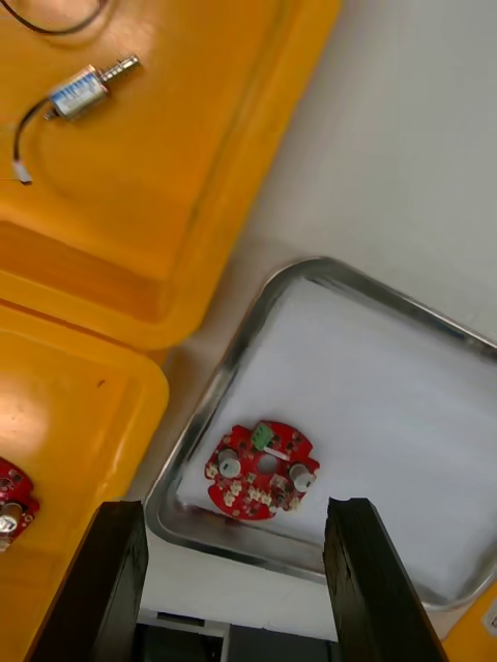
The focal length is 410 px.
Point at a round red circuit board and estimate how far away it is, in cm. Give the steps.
Location: (259, 472)
Edges: (232, 516), (289, 425)
Size in the image = sqrt((289 - 232)**2 + (516 - 425)**2) = 107 px
Real size ~ 9.1 cm
Distance = focal length * real size / size in the image = 410 * 9.1 / 107 = 34.9 cm
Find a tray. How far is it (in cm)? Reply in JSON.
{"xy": [409, 410], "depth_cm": 33.6}
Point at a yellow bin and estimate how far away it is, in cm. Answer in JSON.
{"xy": [82, 421], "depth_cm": 30.7}
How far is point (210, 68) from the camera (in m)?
0.23
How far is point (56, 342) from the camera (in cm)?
21.4
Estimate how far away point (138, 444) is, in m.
0.24
